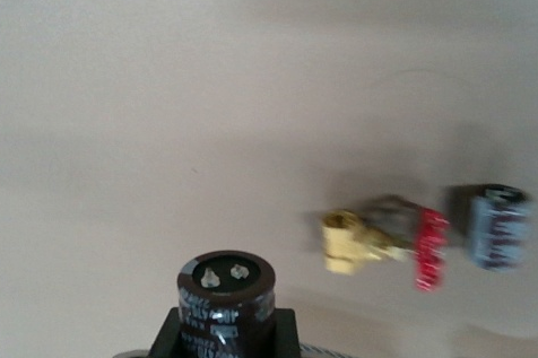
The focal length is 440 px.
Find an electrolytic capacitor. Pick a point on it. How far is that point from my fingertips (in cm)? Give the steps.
Where the fingertips would meet: at (230, 347), depth ≈ 16.4 cm
Electrolytic capacitor: at (225, 285), depth ≈ 13.3 cm
Ahead = object depth − fingertip depth = 13.3 − 16.4 = -3.1 cm
Right of the fingertips ≈ 0.0 cm
Down from the fingertips ≈ -3.1 cm
Total distance = √(ahead² + right² + down²) = √((-3.1)² + 0.0² + (-3.1)²) = 4.4 cm
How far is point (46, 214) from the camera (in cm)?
31.3
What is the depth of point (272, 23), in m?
0.244
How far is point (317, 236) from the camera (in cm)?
30.2
